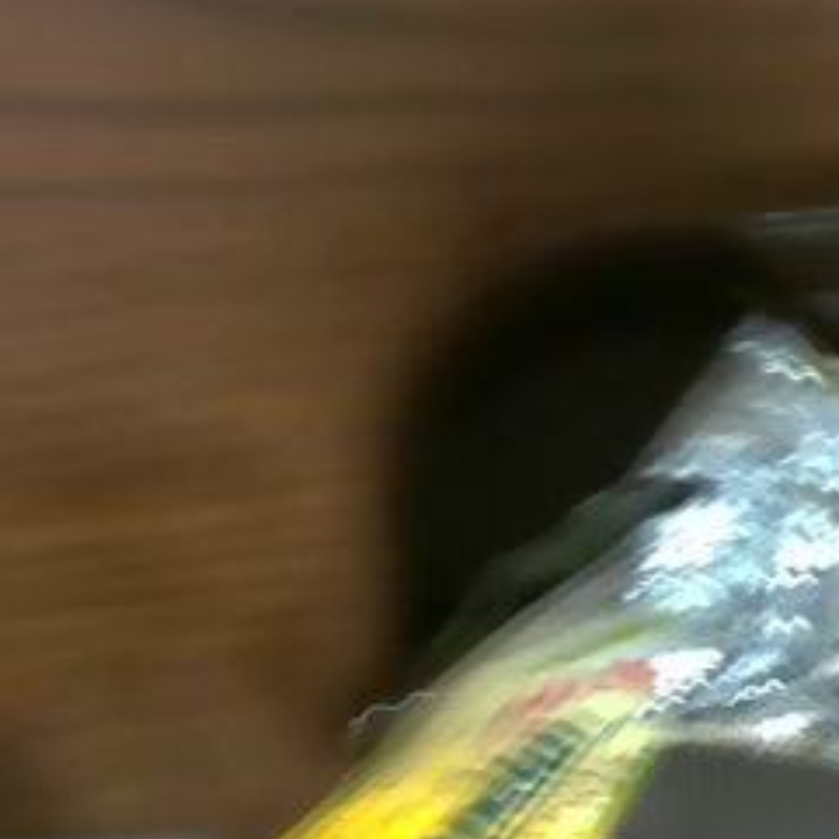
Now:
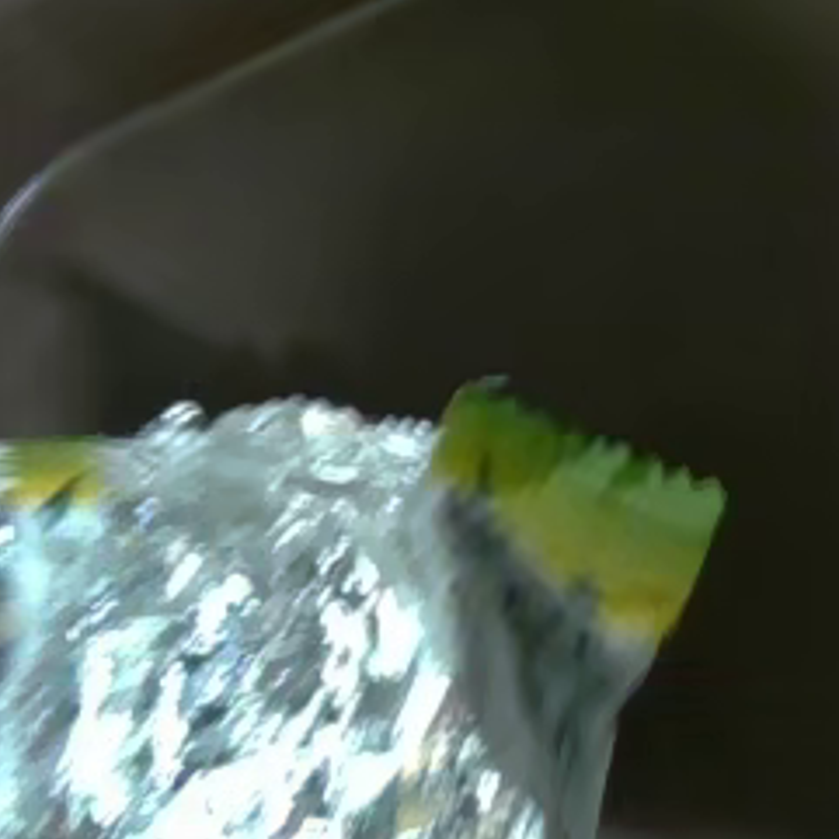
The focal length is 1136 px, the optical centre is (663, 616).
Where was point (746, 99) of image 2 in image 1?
out of view
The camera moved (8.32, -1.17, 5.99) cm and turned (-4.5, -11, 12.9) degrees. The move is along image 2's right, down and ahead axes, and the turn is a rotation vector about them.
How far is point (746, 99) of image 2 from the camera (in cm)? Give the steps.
Same point in image 1: out of view, so can't triangulate
Estimated depth: about 12.2 cm
